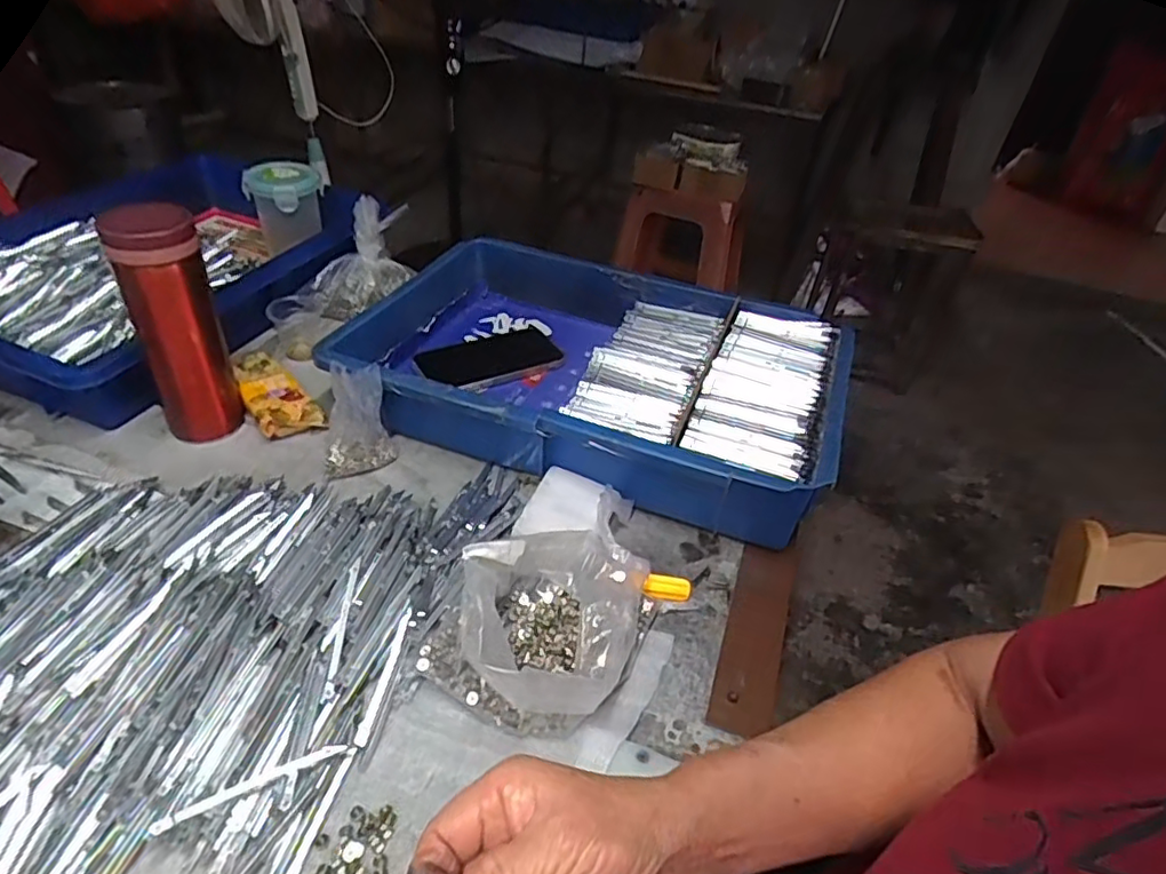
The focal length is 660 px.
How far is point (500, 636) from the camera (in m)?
0.383
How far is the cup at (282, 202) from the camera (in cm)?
79.1
